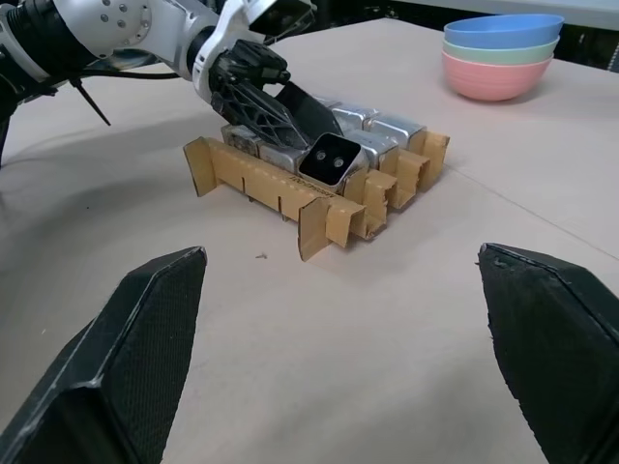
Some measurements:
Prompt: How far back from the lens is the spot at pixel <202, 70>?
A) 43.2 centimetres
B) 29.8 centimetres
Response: B) 29.8 centimetres

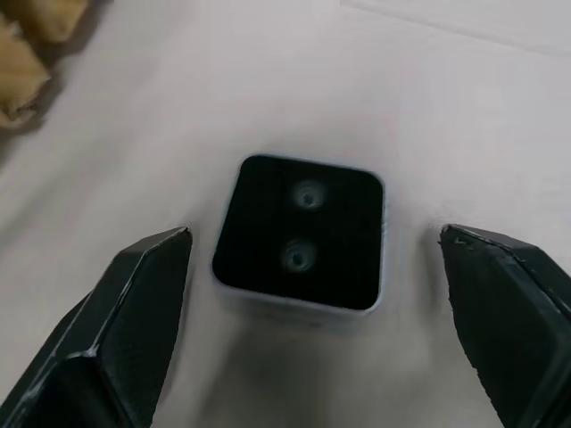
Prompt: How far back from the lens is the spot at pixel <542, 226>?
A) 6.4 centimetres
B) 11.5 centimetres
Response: B) 11.5 centimetres

